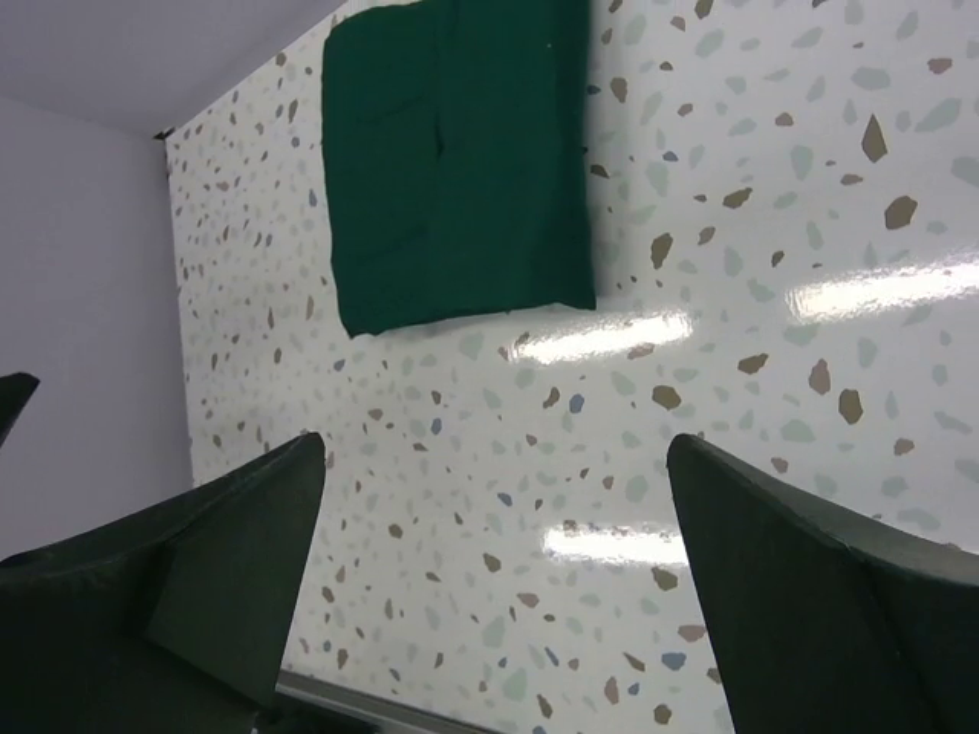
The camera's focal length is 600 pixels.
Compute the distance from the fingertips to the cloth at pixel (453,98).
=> Distance is 0.368 m.
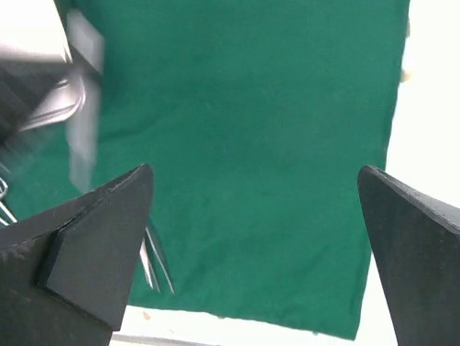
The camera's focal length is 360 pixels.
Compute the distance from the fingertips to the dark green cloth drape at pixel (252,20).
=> Distance is 0.238 m.
